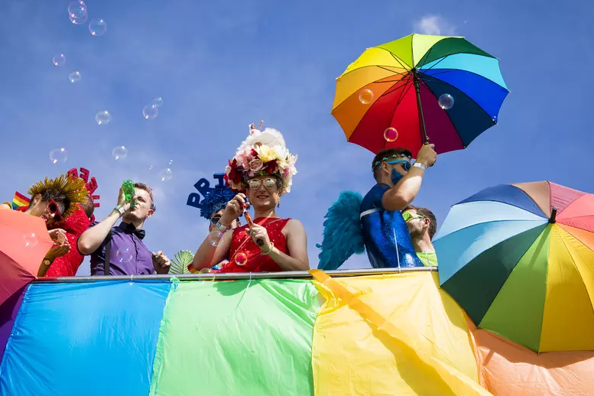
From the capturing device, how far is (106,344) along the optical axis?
2739 millimetres

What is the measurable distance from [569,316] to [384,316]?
92cm

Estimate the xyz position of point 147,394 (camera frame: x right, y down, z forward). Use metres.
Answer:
(-0.76, 1.00, 2.57)

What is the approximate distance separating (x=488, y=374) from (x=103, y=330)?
2.06 m

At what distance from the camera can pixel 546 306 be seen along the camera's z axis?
2.62m

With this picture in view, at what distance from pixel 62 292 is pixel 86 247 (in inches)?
22.2

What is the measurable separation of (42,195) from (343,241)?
8.65ft

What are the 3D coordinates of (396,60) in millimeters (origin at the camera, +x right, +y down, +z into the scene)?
(855, -1189, 4393)

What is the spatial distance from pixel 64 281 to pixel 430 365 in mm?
2231

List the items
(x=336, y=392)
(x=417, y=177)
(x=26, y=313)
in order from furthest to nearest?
(x=417, y=177) → (x=26, y=313) → (x=336, y=392)

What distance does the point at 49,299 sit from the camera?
3.02 m

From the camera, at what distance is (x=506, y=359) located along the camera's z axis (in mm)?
2606

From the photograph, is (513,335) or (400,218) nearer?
(513,335)

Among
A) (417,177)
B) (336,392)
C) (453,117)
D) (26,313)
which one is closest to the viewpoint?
(336,392)

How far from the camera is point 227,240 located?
366 cm

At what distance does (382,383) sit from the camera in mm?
2512

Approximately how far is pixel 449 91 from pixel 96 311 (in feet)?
10.6

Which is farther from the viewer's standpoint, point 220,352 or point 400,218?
point 400,218

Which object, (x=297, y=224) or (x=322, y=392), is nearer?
(x=322, y=392)

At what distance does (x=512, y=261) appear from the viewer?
270 cm

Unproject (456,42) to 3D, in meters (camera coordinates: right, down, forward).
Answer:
(1.38, -1.35, 4.46)

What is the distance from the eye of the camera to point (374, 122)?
4.48 metres

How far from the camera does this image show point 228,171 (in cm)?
397
